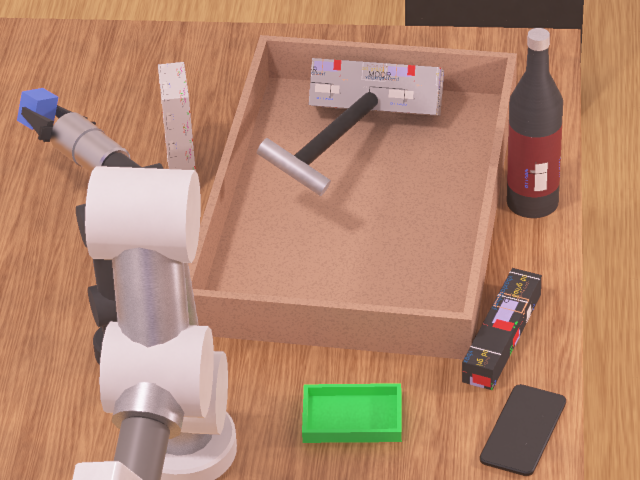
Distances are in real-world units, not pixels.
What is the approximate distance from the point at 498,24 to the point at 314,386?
67.57 inches

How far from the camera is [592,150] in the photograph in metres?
4.620

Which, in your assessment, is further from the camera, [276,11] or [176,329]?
[276,11]

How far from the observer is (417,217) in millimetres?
3278

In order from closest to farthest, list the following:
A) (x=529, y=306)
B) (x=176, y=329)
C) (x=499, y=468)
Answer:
(x=176, y=329) → (x=499, y=468) → (x=529, y=306)

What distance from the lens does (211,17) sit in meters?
5.018

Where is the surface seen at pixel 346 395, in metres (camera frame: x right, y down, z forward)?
(0.035, 0.207, 3.008)

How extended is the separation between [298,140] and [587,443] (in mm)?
924

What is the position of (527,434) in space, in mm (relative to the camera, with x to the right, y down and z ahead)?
(270, 253, 2936)

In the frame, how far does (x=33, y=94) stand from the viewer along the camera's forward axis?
327.9cm

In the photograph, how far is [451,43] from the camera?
3601 mm

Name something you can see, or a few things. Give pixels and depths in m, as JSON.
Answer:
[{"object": "block", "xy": [38, 104], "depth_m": 3.265}]

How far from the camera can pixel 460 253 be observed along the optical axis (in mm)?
3215

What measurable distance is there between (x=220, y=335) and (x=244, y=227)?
0.229 meters

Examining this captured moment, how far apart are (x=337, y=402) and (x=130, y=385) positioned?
507 mm

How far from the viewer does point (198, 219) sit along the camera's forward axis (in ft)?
8.577

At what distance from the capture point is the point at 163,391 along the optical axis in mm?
2550

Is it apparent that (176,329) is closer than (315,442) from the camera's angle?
Yes
